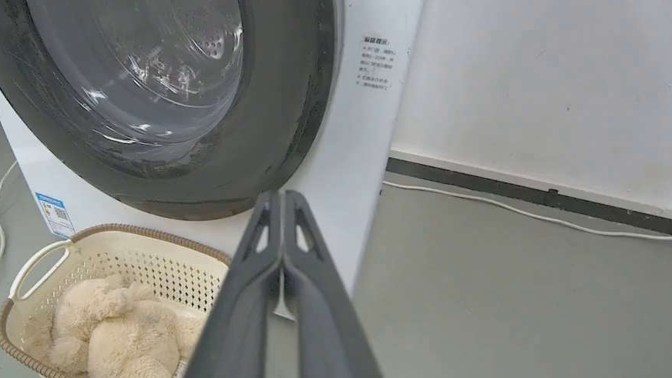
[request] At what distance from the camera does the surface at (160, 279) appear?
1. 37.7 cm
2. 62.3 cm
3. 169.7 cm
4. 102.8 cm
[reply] 2
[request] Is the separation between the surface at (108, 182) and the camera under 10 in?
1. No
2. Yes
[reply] 1
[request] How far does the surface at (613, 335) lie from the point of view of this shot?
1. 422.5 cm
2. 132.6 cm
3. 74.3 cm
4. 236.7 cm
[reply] 3
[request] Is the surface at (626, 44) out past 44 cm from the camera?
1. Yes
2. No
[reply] 1
